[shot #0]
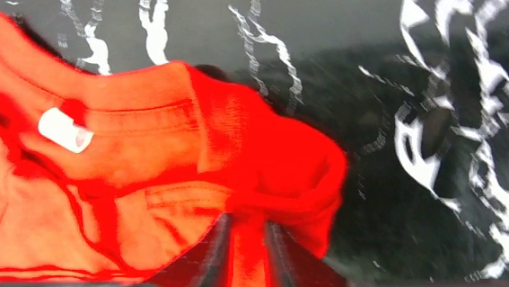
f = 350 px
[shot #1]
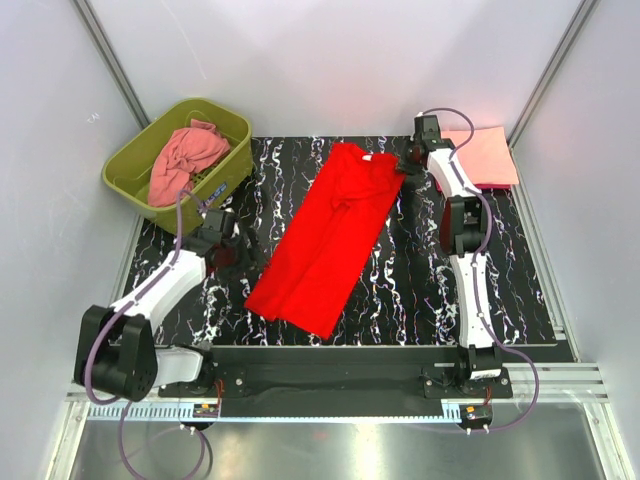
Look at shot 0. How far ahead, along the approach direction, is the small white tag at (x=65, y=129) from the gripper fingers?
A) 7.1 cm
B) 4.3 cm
B) 4.3 cm
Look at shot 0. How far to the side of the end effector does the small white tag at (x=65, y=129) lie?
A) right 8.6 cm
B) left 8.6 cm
B) left 8.6 cm
